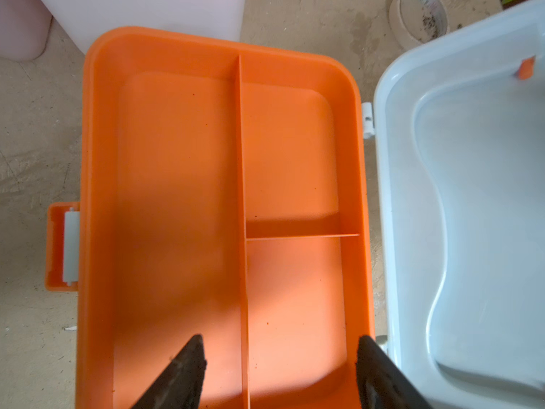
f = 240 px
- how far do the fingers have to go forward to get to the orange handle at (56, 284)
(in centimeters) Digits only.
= 3.5
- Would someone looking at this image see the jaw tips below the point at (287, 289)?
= Yes
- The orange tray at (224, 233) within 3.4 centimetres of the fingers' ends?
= No
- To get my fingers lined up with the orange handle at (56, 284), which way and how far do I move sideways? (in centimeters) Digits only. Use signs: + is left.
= 11.9
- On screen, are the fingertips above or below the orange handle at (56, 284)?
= Below
